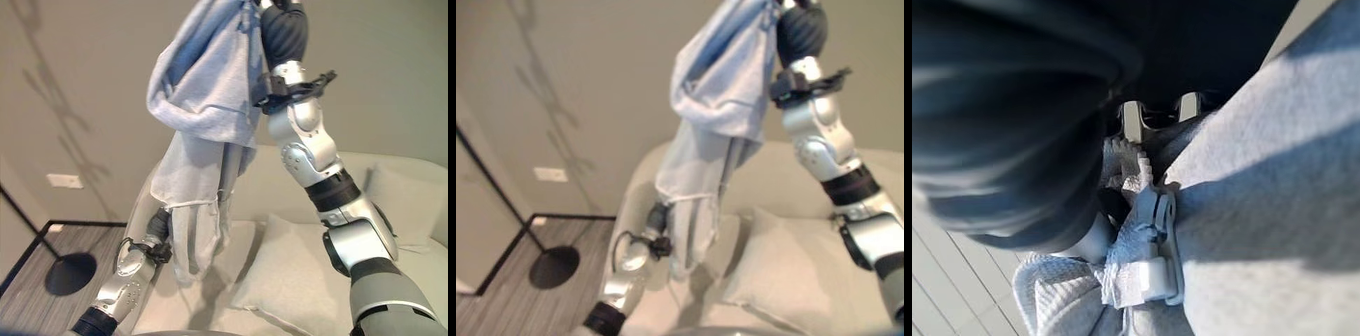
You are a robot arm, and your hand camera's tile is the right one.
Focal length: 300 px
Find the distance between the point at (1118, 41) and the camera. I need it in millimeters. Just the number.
60

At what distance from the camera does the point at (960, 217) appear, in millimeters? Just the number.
66

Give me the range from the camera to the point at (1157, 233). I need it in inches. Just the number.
3.2

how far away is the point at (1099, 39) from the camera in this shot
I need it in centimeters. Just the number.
5.7

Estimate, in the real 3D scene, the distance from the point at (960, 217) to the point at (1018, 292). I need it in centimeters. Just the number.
6.1

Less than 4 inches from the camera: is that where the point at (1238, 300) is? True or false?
True.

